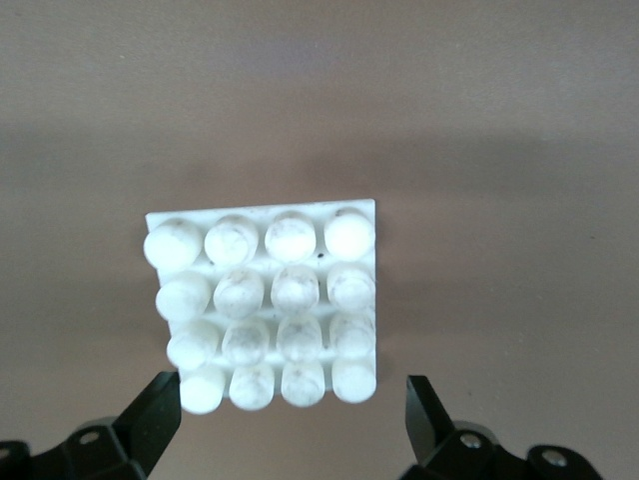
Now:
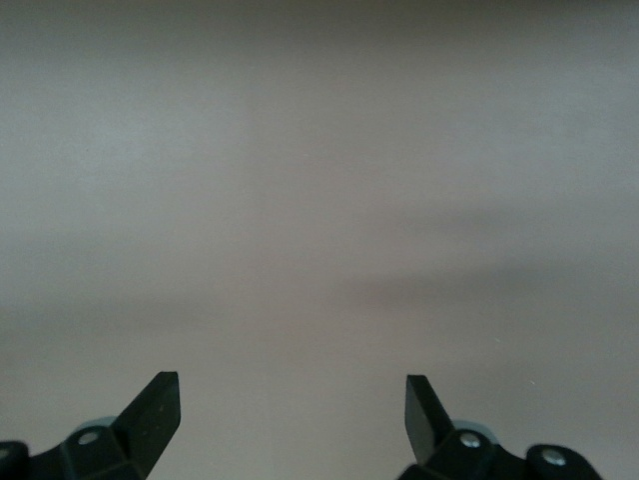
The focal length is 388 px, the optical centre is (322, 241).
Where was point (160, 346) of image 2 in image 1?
out of view
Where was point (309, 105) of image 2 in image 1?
out of view
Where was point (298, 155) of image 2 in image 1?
[102, 53]
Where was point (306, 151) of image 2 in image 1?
[120, 45]
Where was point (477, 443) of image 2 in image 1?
on the gripper
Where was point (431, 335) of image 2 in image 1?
[374, 424]
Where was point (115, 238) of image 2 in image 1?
out of view
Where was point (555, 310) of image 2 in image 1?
[597, 396]
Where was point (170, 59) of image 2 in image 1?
out of view
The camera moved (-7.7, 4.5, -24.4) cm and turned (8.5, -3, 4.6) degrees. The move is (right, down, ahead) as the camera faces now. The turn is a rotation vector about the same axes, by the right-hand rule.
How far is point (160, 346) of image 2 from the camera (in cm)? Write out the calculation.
In image 1: out of view, so can't triangulate
Depth ~ 49.1 cm
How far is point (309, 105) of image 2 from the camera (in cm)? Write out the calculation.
In image 1: out of view, so can't triangulate
Depth ~ 44.3 cm
